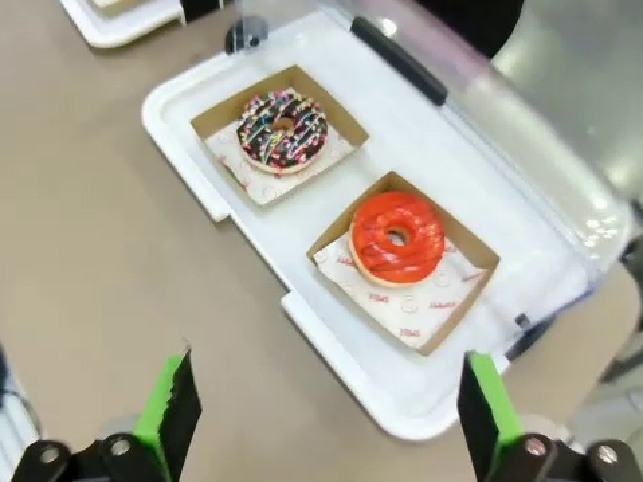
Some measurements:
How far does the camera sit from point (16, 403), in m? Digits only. 0.514
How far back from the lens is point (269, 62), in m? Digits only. 0.554
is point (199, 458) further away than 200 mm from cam yep
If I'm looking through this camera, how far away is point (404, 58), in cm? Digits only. 32.0
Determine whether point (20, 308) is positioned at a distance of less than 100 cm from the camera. yep
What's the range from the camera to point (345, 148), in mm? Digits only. 504
